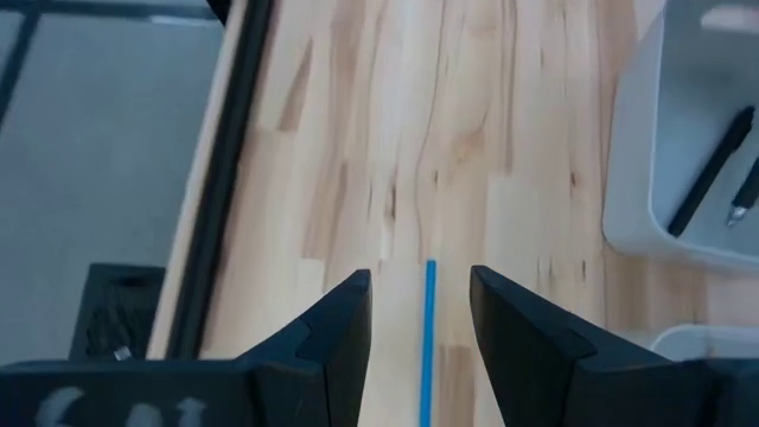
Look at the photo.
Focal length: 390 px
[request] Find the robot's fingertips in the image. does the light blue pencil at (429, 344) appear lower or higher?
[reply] lower
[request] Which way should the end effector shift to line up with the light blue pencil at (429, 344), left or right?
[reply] right
